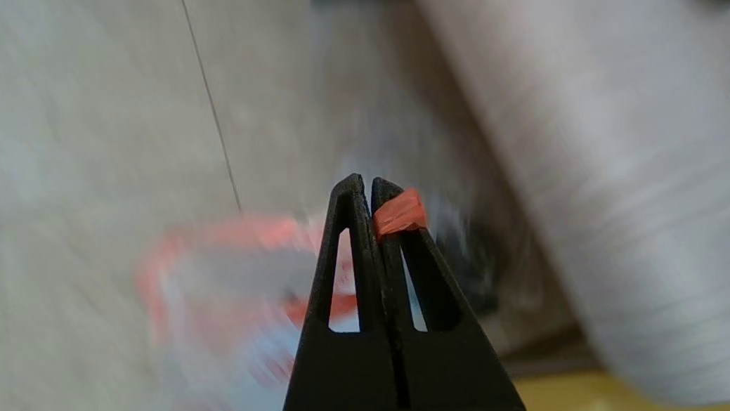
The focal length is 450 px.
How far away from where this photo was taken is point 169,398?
495 mm

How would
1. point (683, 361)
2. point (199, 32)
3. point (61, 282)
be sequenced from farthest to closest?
point (199, 32), point (61, 282), point (683, 361)

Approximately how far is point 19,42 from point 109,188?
0.280 meters

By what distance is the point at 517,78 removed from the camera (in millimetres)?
274

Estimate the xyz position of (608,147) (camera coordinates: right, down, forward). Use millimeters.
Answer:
(131, -31, 254)

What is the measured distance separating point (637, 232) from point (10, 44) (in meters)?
0.795

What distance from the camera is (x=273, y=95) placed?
689 millimetres

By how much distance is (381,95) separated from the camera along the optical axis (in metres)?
0.735

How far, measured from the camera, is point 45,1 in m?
0.656

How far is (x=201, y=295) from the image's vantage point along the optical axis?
545 millimetres

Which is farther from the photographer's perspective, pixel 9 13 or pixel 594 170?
pixel 9 13

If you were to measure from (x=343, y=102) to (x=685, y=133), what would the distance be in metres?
0.514

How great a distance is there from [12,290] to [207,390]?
256mm

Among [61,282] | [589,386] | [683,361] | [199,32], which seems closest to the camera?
[683,361]

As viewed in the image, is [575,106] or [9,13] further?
[9,13]

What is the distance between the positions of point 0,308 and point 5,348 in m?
0.047

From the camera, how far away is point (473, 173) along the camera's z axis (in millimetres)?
640

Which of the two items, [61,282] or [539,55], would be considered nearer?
[539,55]

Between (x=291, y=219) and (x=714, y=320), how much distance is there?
0.471 meters

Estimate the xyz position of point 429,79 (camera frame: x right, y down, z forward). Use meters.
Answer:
(0.107, -0.216, 0.780)

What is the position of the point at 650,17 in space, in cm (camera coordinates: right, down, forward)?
(18.0, -11.9, 29.7)

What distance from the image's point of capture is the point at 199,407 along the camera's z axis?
500 mm

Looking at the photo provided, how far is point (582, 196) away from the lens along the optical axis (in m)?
0.260
